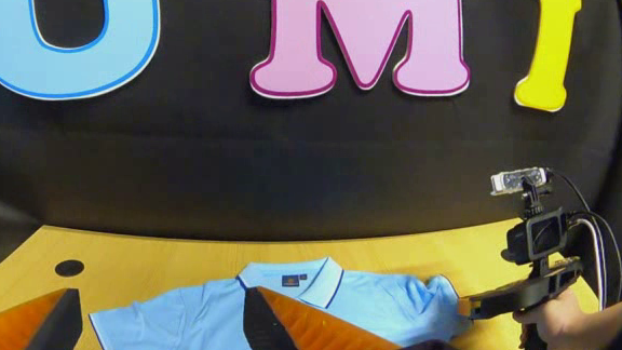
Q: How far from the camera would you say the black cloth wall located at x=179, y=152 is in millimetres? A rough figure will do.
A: 461
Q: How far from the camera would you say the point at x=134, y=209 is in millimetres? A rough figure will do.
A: 522
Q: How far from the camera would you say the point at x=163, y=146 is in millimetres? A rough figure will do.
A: 449
